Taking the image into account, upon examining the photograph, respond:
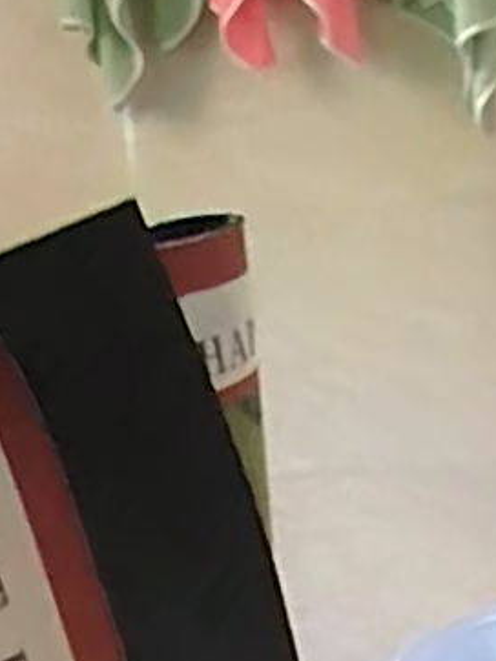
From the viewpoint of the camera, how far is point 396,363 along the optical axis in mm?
1195

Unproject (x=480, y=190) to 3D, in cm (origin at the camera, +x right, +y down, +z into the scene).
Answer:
(23.9, -14.5, 110.4)

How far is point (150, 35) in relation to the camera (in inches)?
45.07

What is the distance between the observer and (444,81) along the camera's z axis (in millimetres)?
1065

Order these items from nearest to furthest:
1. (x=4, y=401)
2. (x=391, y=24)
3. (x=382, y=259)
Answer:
(x=4, y=401)
(x=391, y=24)
(x=382, y=259)

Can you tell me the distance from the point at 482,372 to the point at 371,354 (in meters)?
0.121

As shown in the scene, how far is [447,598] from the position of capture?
1177mm

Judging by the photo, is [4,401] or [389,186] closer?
[4,401]

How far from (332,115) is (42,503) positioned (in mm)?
834

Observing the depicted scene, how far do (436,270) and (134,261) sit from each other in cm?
82.8

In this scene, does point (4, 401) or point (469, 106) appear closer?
point (4, 401)

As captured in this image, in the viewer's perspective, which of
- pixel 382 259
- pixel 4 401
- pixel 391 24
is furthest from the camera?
pixel 382 259

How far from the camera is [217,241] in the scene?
0.402 meters

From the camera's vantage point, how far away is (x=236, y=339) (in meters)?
0.409

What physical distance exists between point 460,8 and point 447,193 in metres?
0.194

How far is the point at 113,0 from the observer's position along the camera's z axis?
1108mm

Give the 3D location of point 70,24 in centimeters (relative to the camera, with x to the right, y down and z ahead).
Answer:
(-18.9, -32.6, 111.5)

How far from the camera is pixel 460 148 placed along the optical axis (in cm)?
108.9

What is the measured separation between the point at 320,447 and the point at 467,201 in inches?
12.40

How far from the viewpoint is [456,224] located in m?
1.136

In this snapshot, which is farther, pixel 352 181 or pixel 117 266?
pixel 352 181

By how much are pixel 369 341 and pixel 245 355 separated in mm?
792

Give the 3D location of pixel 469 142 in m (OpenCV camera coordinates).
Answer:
(0.224, -0.191, 1.082)
